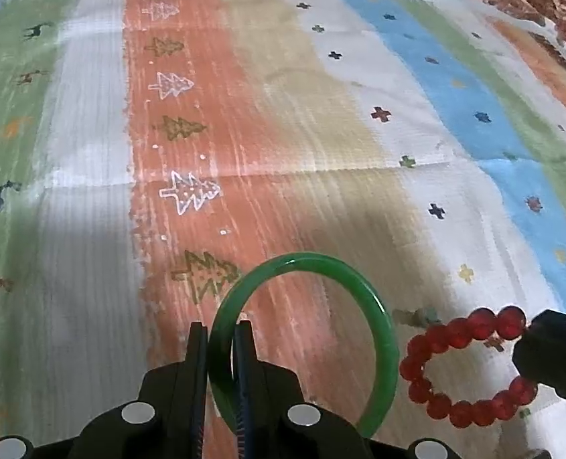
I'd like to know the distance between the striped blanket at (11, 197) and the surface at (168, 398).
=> 0.245 m
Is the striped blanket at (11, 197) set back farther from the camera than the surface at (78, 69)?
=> No
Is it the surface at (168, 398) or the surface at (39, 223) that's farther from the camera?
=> The surface at (39, 223)
